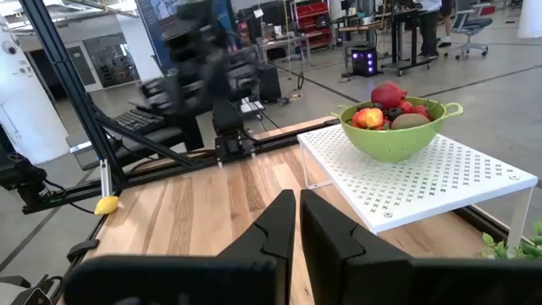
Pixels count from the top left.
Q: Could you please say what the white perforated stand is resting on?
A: The tabletop
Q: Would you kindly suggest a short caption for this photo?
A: Robot gripper facing a fruit bowl in a workshop
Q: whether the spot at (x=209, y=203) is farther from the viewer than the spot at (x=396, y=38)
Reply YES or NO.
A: NO
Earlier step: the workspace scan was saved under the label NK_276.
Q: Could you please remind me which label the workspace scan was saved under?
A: NK_276
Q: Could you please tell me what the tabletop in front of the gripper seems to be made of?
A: Wood
